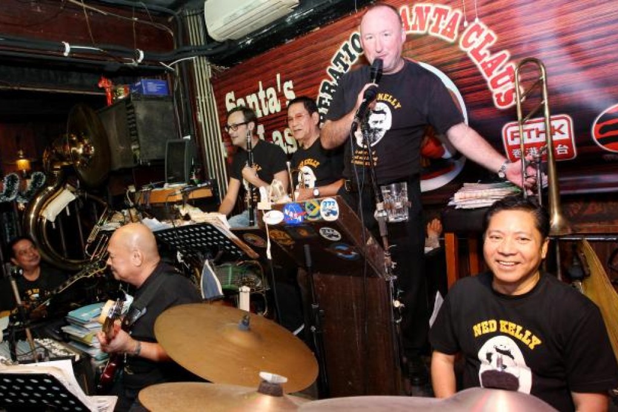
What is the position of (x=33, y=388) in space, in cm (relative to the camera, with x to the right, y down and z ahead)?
(-124, 82, 206)

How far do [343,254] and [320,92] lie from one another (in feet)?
8.49

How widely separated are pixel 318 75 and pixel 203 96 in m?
2.34

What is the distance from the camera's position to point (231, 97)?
19.6 ft

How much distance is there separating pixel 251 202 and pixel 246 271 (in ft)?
2.16

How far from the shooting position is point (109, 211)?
19.9 ft

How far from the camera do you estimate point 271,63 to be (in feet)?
17.4

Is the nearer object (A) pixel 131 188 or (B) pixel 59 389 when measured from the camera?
(B) pixel 59 389

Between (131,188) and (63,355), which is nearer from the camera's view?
(63,355)

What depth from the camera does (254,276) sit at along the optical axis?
4281 mm

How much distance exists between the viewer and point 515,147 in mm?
3473

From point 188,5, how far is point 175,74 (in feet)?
3.16

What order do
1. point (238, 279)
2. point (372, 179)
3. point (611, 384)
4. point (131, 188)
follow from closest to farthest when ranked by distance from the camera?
point (611, 384)
point (372, 179)
point (238, 279)
point (131, 188)

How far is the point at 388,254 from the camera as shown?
2605 millimetres

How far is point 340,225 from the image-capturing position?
2.39m

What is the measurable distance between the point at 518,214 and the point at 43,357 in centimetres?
329

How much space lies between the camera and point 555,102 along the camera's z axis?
3266 mm

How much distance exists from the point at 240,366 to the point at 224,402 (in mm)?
629

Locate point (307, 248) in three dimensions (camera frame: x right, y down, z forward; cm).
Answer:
(-1, 25, 271)

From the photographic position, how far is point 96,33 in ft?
20.1

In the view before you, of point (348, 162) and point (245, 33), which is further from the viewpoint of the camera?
point (245, 33)

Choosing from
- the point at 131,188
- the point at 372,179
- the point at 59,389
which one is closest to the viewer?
the point at 59,389

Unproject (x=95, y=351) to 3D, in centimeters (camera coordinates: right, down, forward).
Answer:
(-175, 119, 375)
